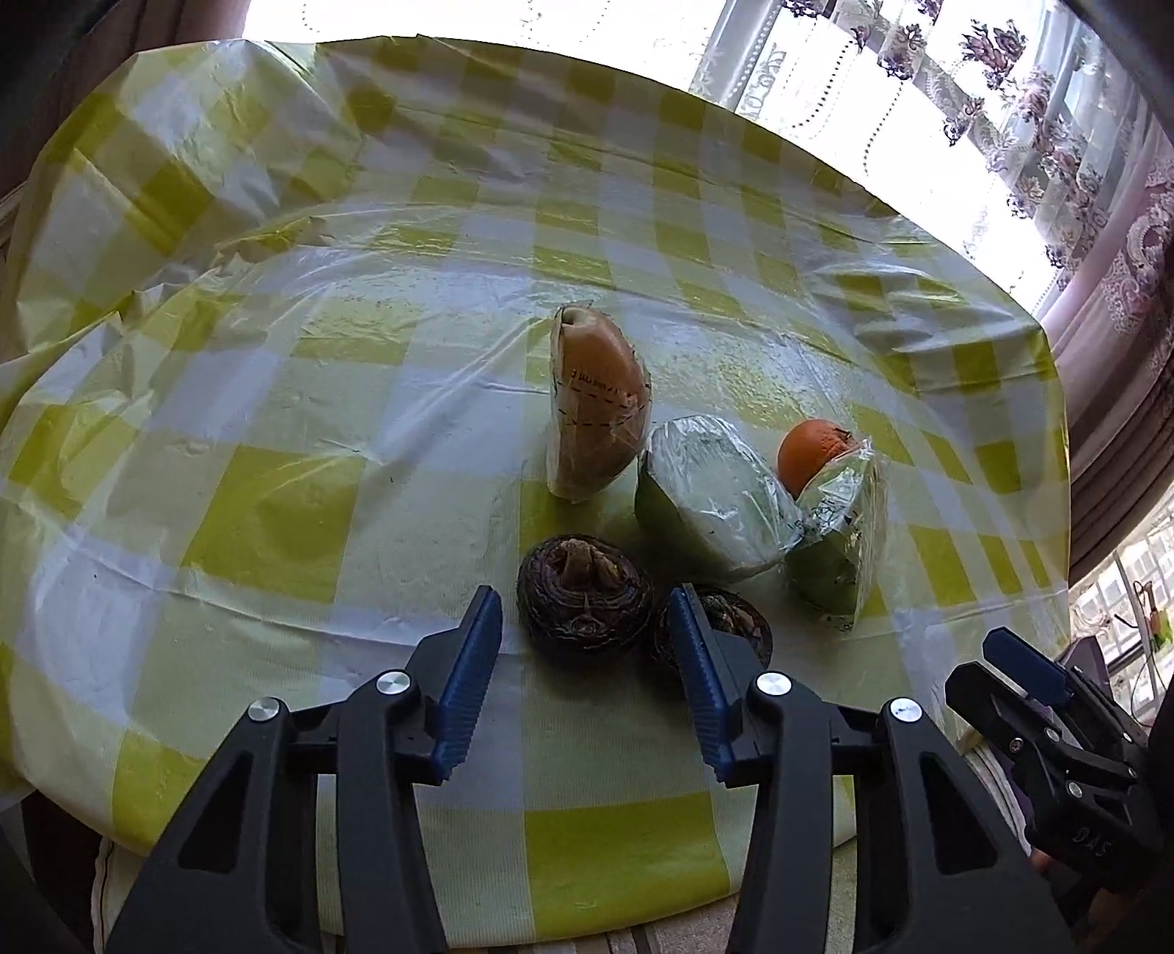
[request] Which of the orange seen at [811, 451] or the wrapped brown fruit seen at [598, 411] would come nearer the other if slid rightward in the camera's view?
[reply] the wrapped brown fruit
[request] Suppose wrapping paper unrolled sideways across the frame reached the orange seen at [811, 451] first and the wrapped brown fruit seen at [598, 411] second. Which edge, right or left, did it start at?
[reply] right
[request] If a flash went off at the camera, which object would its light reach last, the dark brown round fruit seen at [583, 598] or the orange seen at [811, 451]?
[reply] the orange
